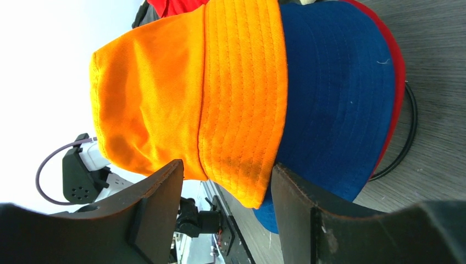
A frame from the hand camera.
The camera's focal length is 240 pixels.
Question: Panning which way, left or right, would be a mistake if you want the blue hat located at 336,99 centred in the shot?
Answer: left

Question: Ranking the objects by how close they appear to the image's bottom edge, closest first, does the orange brim located at 242,165 rank above the blue hat located at 336,99?
Answer: yes

Question: If the gripper ignored the item closer to the image's bottom edge, which of the blue hat located at 336,99 or the orange brim located at 242,165 would it pick?
Answer: the blue hat

Question: Which way, right or left in the camera view, would the blue hat located at 336,99 need to slide to close the horizontal gap with the orange brim located at 242,165?
Answer: left

